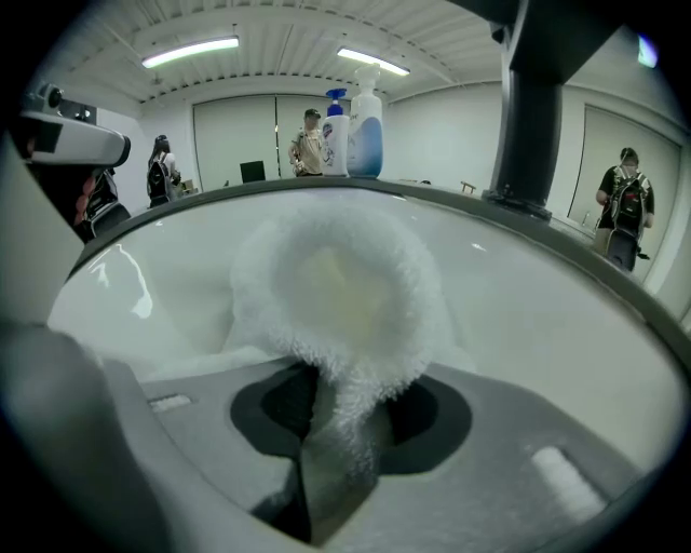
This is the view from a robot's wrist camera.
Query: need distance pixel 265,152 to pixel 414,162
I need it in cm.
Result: 335.0 cm
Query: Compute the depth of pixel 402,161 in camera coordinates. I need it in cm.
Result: 347.5 cm
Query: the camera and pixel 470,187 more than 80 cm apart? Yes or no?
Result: yes
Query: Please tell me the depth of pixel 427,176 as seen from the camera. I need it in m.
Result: 3.064 m
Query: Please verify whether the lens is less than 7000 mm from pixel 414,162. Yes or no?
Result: yes
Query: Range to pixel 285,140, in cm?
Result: 294.0 cm
